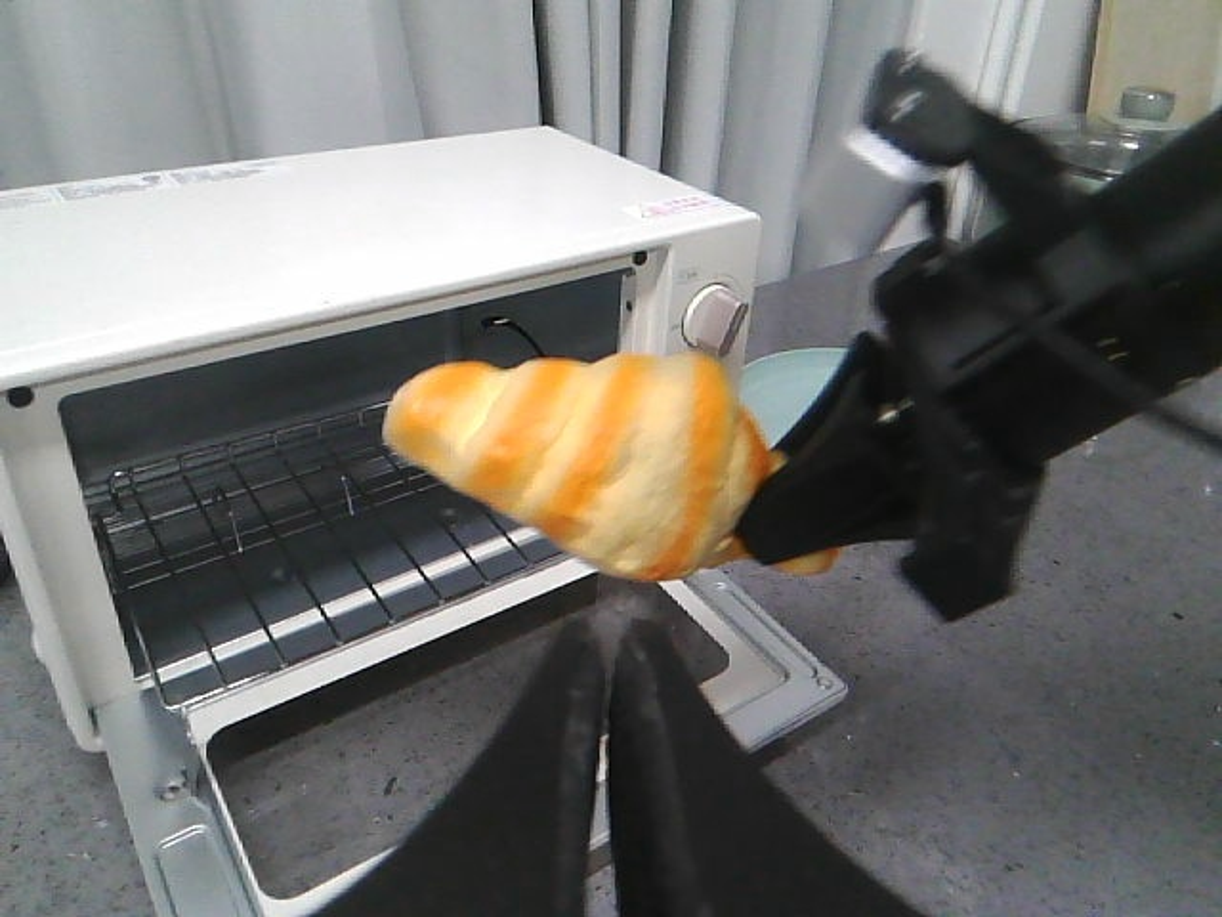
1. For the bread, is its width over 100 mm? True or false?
False
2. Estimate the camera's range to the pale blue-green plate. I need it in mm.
723 mm
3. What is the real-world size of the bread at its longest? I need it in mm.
108 mm
